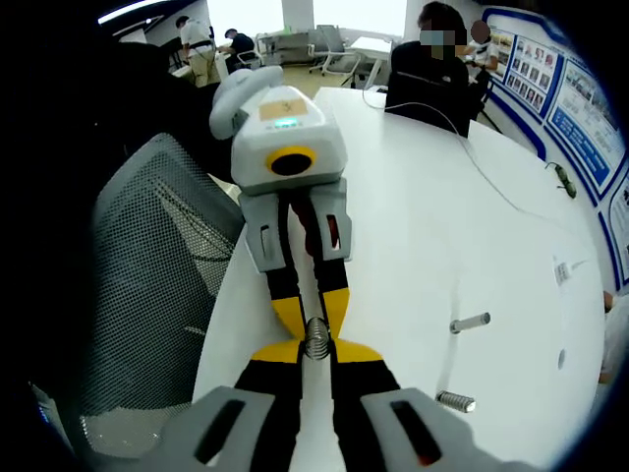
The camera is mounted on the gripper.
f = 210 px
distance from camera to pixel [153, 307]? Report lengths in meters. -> Its depth is about 0.162 meters.
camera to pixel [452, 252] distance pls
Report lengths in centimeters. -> Somewhere near 23.2 centimeters.
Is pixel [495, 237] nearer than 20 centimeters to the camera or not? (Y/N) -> N
